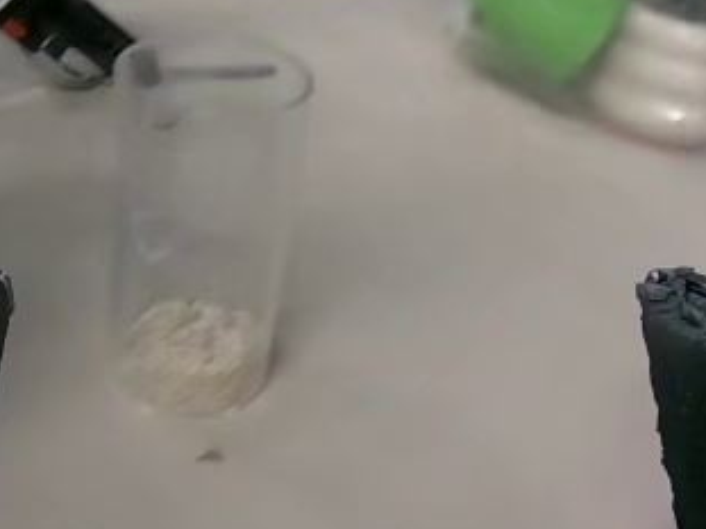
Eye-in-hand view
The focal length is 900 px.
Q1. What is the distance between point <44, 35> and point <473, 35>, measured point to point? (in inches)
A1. 10.4

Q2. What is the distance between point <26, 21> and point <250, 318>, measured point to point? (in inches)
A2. 9.8

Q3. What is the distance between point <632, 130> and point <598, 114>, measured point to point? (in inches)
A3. 0.9

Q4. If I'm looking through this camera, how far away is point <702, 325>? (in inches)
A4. 3.6

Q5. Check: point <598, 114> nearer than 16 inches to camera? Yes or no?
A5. no

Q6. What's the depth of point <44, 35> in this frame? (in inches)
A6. 18.2

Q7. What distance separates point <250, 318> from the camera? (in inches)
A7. 12.1

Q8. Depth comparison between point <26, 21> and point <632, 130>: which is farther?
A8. point <632, 130>

